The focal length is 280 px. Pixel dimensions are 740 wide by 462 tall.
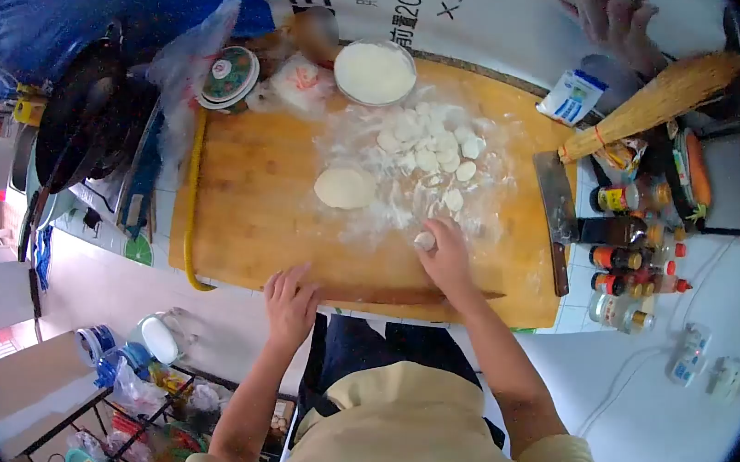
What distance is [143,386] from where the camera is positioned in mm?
829

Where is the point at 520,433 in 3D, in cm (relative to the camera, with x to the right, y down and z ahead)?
(19.9, 26.6, 26.1)

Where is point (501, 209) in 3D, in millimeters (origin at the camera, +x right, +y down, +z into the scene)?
(262, -42, 517)

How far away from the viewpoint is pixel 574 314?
1.834 feet

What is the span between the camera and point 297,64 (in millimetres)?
426

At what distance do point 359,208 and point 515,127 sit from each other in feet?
1.255

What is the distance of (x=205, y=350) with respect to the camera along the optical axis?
46.65 inches

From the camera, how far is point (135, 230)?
46.5cm

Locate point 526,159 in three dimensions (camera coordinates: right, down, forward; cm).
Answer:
(33.3, -15.1, 52.3)

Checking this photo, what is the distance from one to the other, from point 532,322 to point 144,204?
895 mm

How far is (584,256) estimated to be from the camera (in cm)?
56.0

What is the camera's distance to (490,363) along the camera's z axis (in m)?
0.364

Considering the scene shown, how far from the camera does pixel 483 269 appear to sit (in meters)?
0.531

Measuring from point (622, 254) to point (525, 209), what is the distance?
30.3 centimetres

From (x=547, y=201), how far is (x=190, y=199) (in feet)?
2.457

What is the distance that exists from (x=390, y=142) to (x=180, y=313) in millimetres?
1337

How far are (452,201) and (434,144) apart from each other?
0.111 metres

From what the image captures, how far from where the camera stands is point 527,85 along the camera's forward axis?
493 mm
